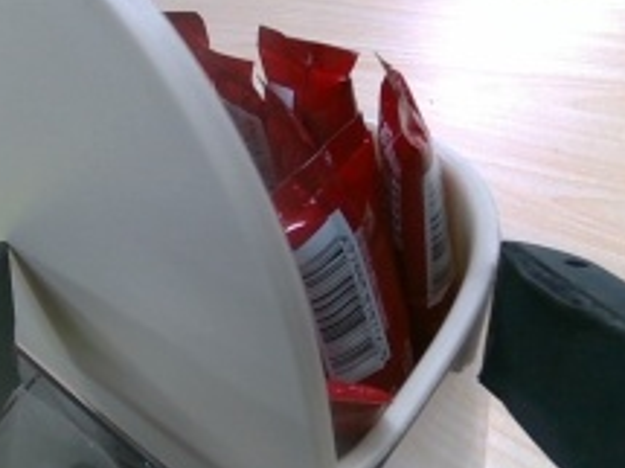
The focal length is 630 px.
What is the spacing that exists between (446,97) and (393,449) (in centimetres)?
30.9

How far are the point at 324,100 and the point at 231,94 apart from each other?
0.03 meters

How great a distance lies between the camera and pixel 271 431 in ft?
0.24

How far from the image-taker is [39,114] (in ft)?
0.22

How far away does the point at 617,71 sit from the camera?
1.180 feet

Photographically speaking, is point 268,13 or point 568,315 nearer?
point 568,315

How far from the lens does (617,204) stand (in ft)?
0.96

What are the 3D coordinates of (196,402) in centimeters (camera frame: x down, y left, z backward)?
(2.3, 1.6, -8.4)

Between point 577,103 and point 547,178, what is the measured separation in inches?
2.35

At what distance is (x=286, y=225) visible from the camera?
9.9 cm

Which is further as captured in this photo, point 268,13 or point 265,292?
point 268,13

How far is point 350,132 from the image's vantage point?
4.15 inches

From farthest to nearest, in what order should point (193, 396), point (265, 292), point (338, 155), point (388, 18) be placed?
1. point (388, 18)
2. point (338, 155)
3. point (193, 396)
4. point (265, 292)

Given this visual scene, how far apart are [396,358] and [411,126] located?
4.3 cm

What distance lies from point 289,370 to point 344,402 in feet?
0.09

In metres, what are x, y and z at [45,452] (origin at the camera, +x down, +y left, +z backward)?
(0.045, 0.055, -0.122)

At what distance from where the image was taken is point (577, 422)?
85mm

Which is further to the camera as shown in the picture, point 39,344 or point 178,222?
point 39,344

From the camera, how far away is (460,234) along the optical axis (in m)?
0.12

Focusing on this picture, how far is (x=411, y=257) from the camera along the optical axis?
116 mm

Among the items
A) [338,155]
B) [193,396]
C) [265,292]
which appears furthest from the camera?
[338,155]

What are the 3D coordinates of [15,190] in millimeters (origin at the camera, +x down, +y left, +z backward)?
(-6, 42, -84)
